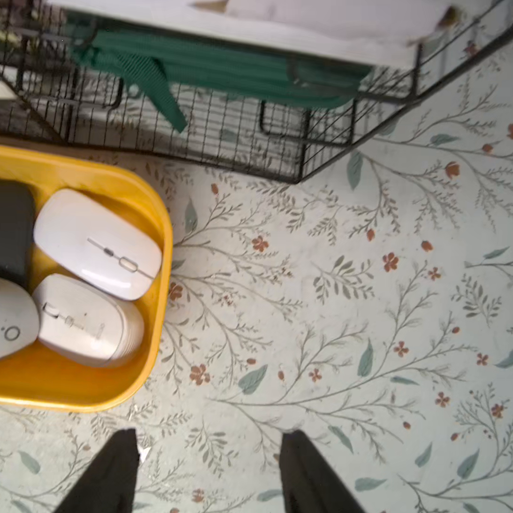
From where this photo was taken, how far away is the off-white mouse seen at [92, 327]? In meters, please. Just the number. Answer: 0.26
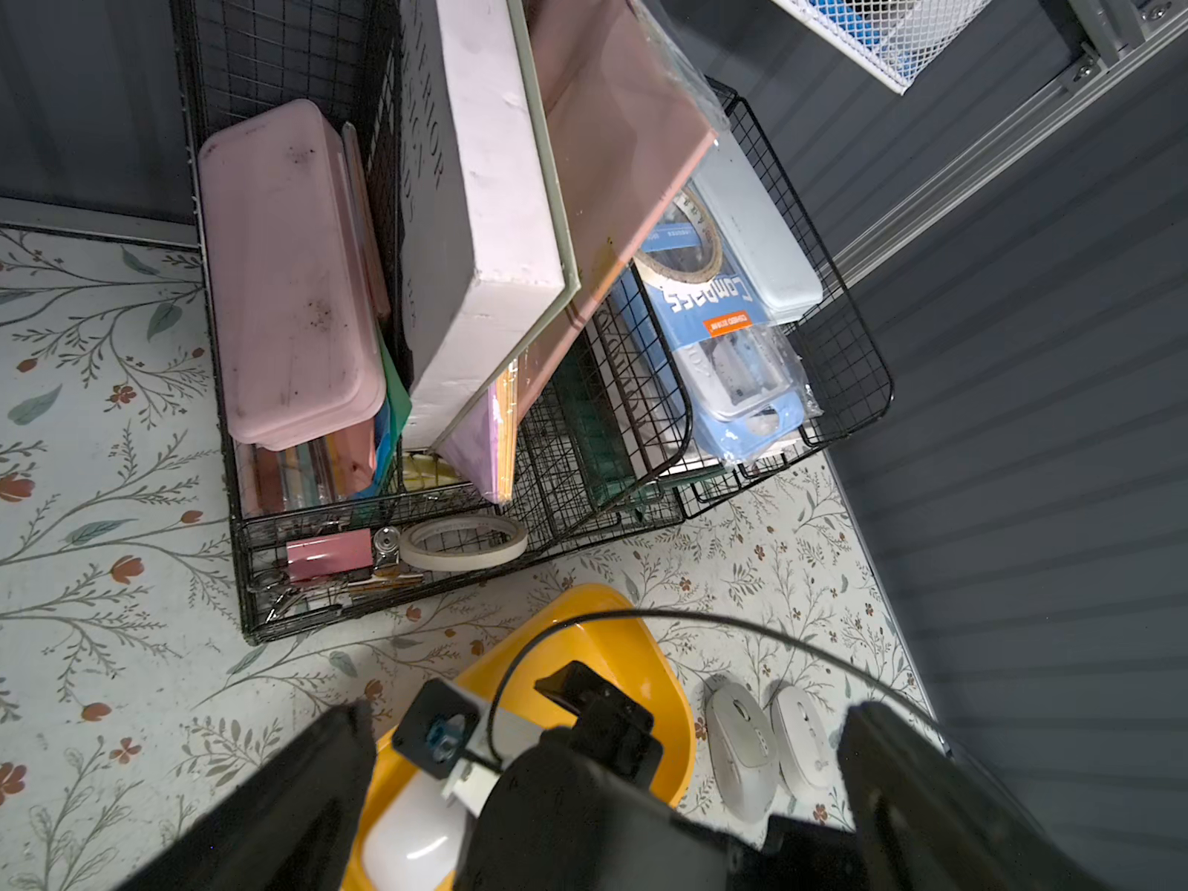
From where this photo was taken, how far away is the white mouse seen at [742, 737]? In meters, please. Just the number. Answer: 0.45
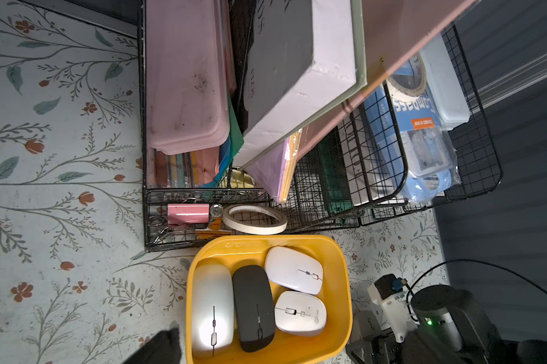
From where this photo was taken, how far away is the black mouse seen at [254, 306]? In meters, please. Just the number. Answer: 0.34
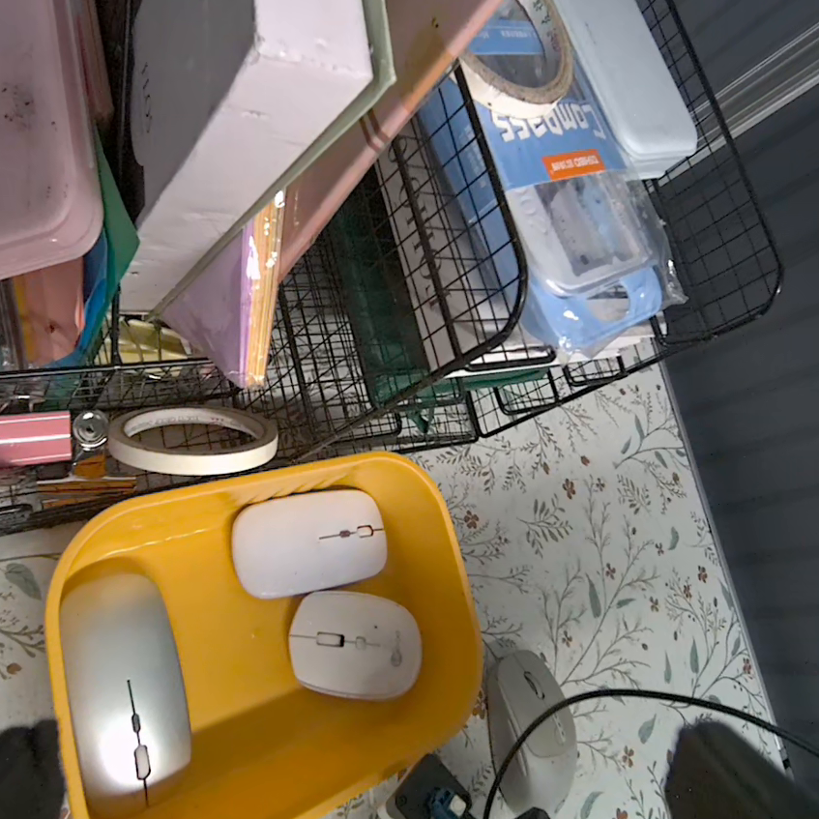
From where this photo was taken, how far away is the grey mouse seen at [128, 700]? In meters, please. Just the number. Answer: 0.32
